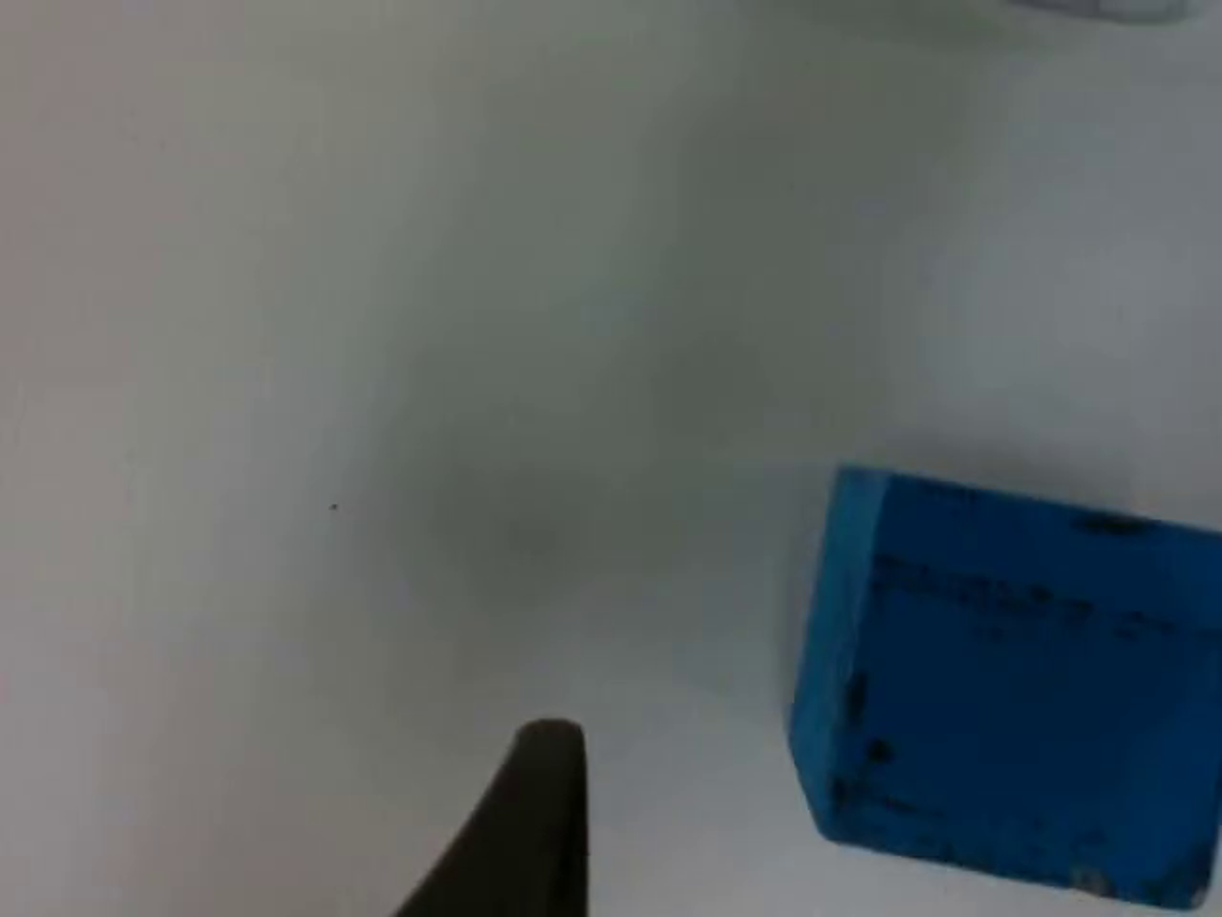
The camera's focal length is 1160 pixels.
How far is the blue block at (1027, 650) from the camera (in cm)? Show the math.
Physical size: about 4.7 cm
Edge pixels: (986, 871), (1055, 505)
Size in the image = sqrt((1055 - 986)^2 + (871 - 505)^2) = 372 px
Distance = focal length * physical size / size in the image = 1160 * 4.7 / 372 = 14.7 cm
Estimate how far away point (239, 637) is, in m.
0.211
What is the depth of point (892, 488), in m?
0.149
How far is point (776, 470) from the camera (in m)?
0.202
